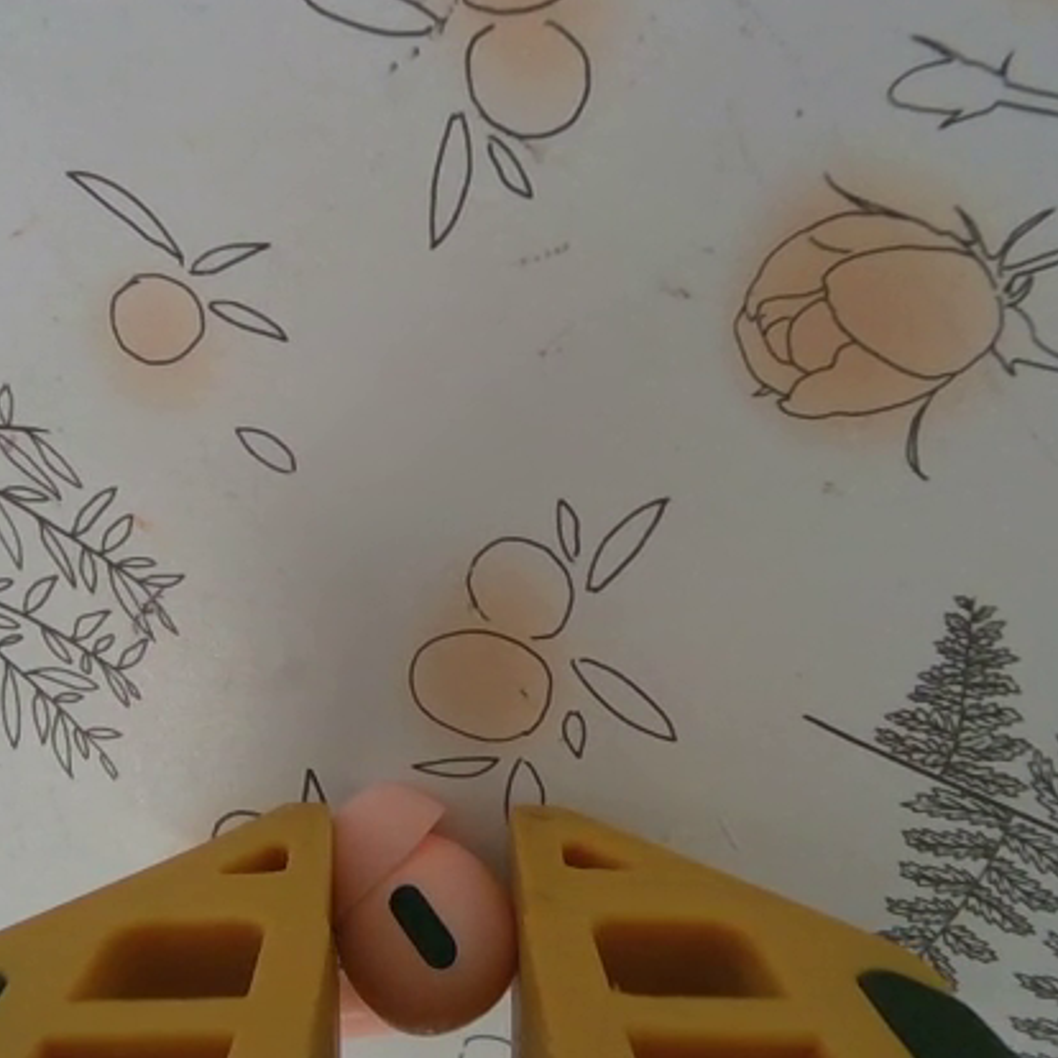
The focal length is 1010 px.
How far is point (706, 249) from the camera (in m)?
0.078
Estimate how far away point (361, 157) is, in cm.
8.1
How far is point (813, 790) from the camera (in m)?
0.088
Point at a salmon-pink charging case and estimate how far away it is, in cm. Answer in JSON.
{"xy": [422, 911], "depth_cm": 8.5}
